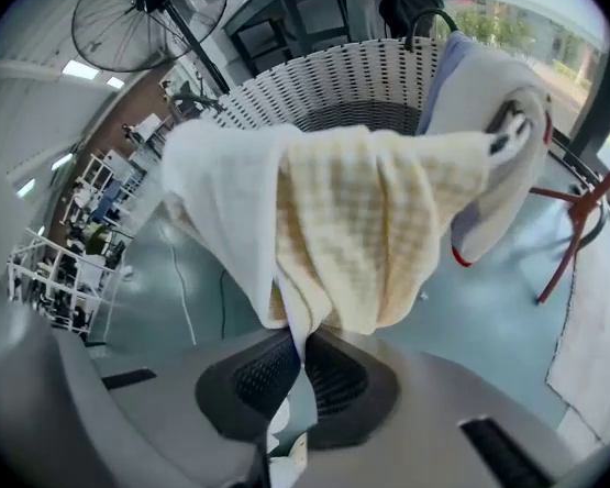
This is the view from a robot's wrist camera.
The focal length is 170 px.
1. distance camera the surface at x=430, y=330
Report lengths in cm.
~38 cm.
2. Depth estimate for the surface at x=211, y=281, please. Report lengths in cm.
~60 cm.
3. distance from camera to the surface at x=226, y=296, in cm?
~55 cm.
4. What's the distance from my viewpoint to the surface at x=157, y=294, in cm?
~70 cm.
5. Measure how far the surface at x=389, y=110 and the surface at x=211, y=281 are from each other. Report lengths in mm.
~776 mm.
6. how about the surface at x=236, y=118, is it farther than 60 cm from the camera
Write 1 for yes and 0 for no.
0
